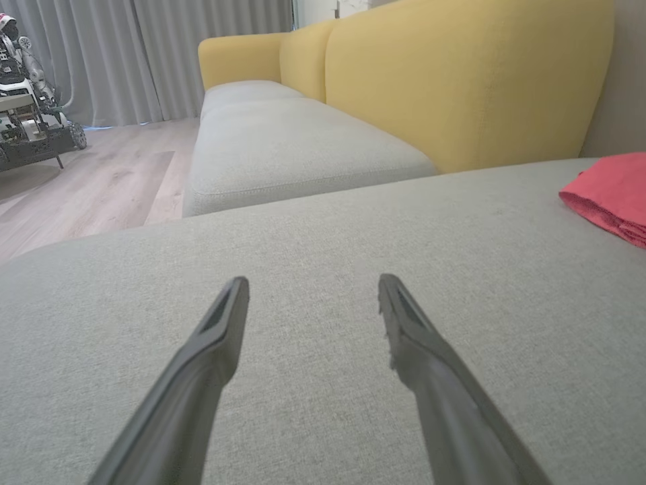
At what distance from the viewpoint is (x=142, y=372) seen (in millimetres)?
228

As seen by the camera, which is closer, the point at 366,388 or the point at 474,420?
the point at 474,420

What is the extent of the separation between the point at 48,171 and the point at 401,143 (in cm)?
225.6

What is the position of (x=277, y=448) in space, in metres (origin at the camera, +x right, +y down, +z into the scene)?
(-0.026, 0.117, 0.188)

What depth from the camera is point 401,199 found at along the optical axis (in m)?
0.44

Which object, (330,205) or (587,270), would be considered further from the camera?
(330,205)

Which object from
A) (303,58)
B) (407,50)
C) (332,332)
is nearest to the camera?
(332,332)

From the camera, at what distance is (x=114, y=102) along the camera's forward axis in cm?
301.2

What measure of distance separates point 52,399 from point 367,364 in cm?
21.5

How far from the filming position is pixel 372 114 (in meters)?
1.09

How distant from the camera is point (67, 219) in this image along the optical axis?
1.35 m

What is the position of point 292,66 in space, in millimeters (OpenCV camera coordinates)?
(-200, -1145, 2090)

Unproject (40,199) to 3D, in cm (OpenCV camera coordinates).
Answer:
(-143.0, -21.5, 157.0)

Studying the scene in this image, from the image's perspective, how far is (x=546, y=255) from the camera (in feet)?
1.03

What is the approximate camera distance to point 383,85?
989 millimetres

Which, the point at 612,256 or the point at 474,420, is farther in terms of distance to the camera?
the point at 612,256

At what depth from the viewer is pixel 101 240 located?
0.42m

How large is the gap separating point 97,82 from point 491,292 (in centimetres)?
378.7

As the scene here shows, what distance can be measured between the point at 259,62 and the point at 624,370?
8.913 feet

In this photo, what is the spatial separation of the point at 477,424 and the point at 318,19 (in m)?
2.92

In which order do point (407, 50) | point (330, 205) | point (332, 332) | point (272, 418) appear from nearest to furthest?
point (272, 418), point (332, 332), point (330, 205), point (407, 50)

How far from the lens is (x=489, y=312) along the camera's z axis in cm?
26.0

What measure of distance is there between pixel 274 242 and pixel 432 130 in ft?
1.96
